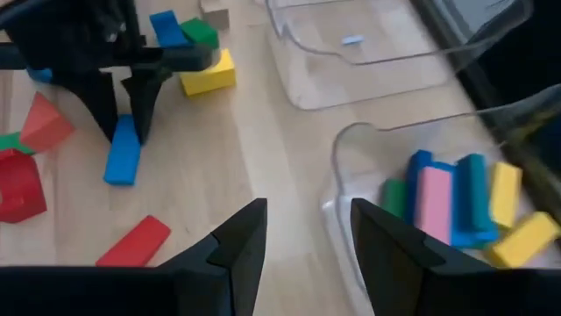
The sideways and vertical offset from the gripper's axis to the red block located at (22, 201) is 0.238 metres to the left and 0.066 metres down.
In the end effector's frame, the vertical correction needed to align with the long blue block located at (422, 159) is 0.043 metres down.
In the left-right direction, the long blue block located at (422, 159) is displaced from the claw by 0.126 metres to the right.
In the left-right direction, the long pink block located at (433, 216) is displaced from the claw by 0.119 metres to the right.
